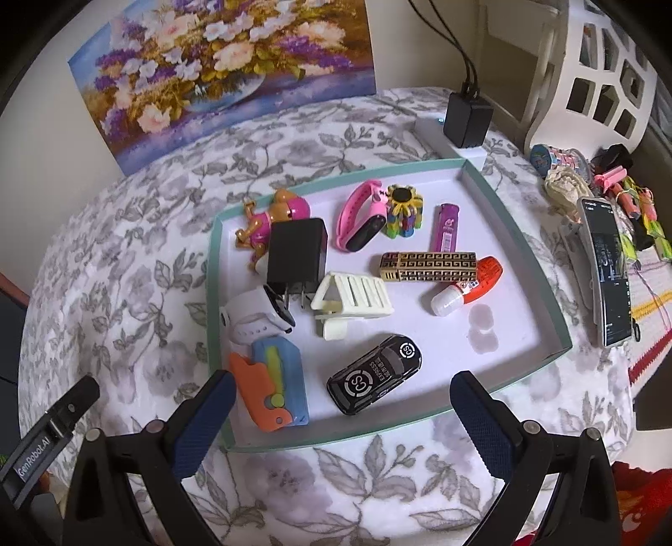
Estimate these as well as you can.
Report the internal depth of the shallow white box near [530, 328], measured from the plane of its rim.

2.3 cm

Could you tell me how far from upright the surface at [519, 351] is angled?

89 deg

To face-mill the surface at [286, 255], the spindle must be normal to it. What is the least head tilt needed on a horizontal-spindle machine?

85 deg

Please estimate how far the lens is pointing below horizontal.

61 deg

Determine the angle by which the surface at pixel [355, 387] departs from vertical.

85 deg

